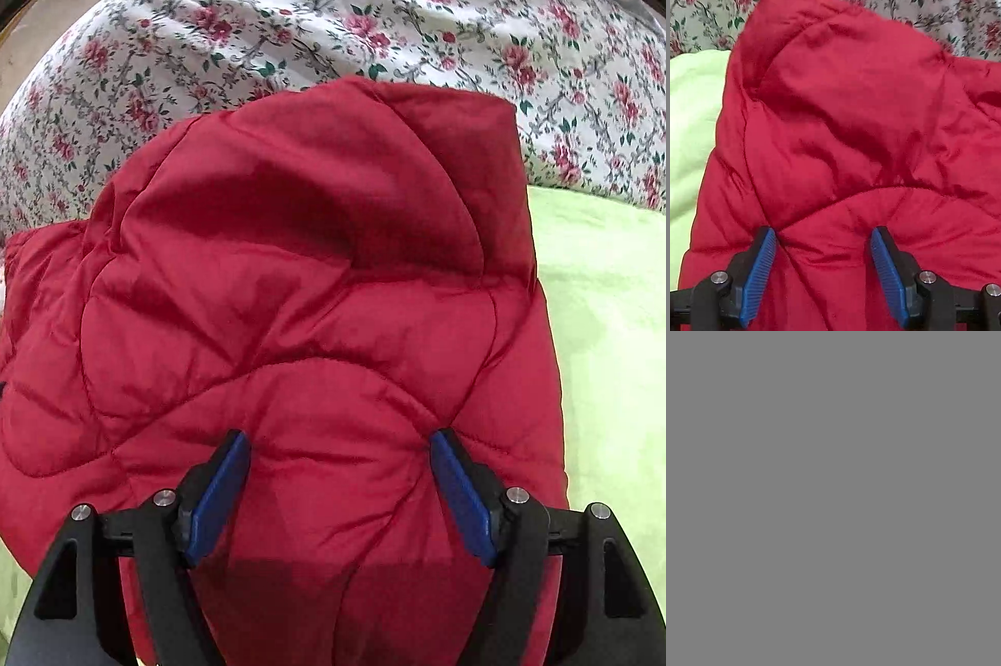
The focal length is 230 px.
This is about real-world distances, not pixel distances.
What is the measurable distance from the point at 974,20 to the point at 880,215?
1.045ft

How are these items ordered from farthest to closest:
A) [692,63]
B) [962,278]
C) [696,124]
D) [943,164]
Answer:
[692,63] → [696,124] → [943,164] → [962,278]

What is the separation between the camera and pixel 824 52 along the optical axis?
0.421 ft

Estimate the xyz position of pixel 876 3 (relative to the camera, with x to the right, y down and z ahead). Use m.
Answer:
(0.053, -0.200, 0.239)

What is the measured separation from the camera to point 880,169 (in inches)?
4.84

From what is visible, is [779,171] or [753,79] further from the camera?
[753,79]

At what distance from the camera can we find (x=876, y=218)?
0.378ft

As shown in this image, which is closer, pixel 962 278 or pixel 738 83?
pixel 962 278

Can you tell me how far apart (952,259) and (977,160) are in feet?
0.214

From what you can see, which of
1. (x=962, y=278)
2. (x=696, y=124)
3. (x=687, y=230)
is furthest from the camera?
(x=696, y=124)

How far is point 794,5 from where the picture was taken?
0.129m

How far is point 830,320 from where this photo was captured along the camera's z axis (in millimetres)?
91

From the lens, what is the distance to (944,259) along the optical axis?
0.106 metres

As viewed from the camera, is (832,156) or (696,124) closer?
(832,156)

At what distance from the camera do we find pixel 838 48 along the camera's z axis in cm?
13.0

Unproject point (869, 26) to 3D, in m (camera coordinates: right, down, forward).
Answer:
(0.023, -0.091, 0.135)

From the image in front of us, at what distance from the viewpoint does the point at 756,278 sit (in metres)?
0.076

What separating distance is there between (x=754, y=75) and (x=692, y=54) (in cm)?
20.3

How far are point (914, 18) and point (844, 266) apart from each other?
30.1 cm

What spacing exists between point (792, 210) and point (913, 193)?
0.064 m

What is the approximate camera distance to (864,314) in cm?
9.4

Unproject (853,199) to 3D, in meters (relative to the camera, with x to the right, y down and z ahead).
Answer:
(0.009, 0.017, 0.117)
